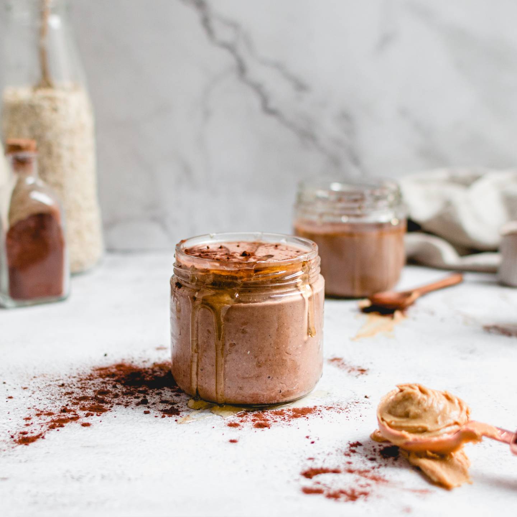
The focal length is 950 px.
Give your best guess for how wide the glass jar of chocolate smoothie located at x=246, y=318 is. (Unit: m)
I'd estimate 0.085 m.
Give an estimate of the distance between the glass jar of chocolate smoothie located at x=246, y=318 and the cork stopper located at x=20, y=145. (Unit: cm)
Looks like 27.4 cm.
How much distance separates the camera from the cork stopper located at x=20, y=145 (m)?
About 0.700 m from the camera.
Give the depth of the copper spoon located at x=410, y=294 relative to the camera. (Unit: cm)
About 73.7 cm.
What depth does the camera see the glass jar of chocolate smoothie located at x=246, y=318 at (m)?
The depth is 0.520 m.
